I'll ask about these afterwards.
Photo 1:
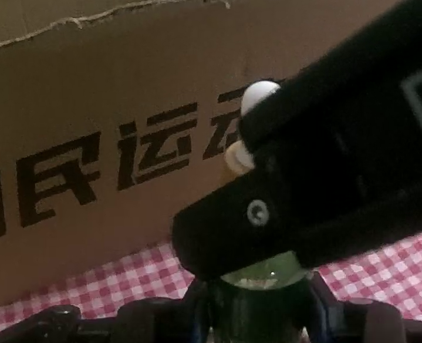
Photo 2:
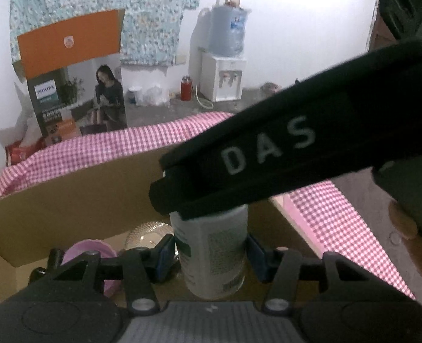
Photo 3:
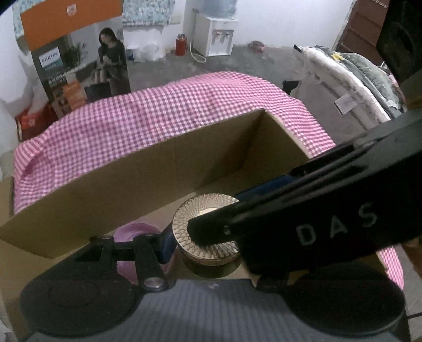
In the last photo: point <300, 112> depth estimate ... 38.4 cm
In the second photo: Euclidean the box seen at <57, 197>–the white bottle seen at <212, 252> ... 18.7 cm
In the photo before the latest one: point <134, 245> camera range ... 21.4 cm
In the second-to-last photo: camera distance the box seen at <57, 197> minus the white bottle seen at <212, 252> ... 8.6 cm
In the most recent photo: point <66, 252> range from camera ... 18.5 cm
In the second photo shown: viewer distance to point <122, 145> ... 38.6 cm
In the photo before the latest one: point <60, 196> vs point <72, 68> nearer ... point <60, 196>
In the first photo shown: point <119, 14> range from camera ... 13.4 cm
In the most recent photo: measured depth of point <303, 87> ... 62.2 cm
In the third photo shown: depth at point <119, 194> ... 18.2 cm
